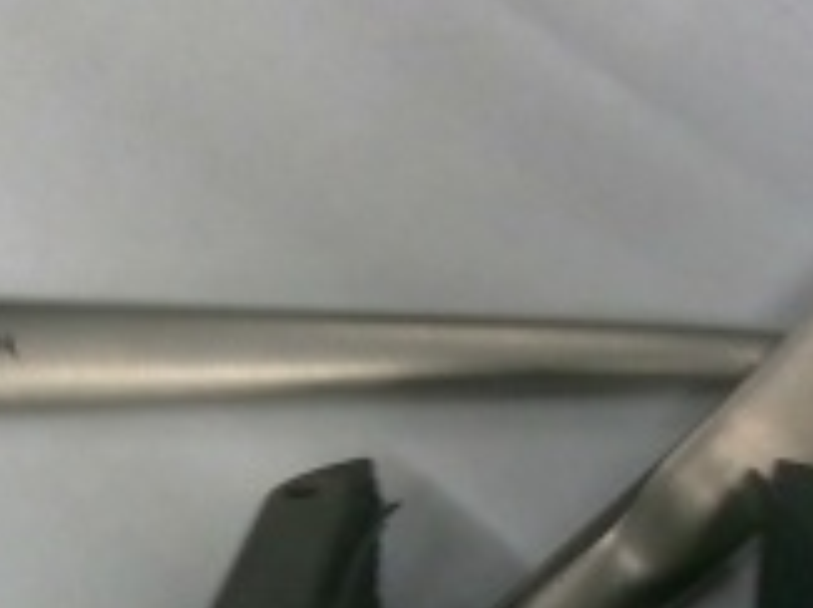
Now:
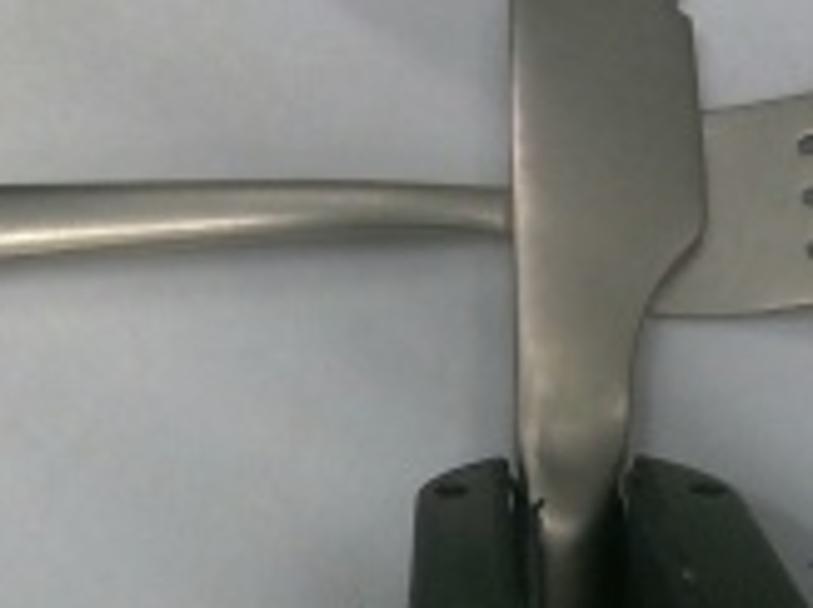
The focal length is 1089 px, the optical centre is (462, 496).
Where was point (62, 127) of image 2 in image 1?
[407, 251]
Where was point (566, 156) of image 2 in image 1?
out of view
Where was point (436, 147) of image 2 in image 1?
[787, 291]
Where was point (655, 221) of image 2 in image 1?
out of view
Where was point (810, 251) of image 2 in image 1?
out of view
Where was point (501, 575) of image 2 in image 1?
on the gripper
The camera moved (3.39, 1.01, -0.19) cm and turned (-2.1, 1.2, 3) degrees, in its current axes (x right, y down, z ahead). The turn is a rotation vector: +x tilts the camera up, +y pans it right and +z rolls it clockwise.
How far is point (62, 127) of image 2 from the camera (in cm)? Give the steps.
Match in image 1: (407, 251)
Lens distortion: small
Without the rotation = (407, 251) rotated by (2.1, -1.2, -3) degrees = (370, 212)
Disparity in x = 370 - 62 = 308 px
Pixels from centre = 370 - 462 = -92 px
Depth = (focal length × move right - pixels from centre × move ahead) / disparity = (1089 × 3.39 - (-92) × (-0.19)) / 308 = (3691.71 - 17.48) / 308 = 3674.23 / 308 = 11.9 cm
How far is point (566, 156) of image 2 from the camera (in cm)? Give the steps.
Match in image 1: out of view, so can't triangulate
Estimated depth ≈ 9.6 cm
